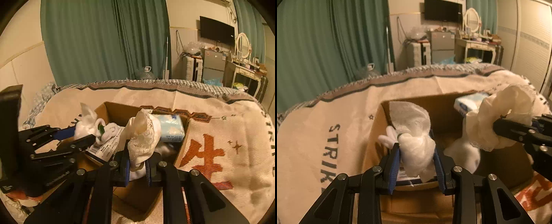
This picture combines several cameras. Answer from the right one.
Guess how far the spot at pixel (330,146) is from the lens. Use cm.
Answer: 24.9 centimeters, roughly.
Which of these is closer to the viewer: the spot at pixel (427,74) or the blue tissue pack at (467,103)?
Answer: the blue tissue pack at (467,103)
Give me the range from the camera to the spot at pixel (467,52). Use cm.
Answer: The camera is 172.7 centimeters from the spot at pixel (467,52).
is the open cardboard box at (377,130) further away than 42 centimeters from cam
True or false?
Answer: False.
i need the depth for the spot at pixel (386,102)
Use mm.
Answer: Somewhere near 212 millimeters.
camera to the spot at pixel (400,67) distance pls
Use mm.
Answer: It's 1987 millimeters away.
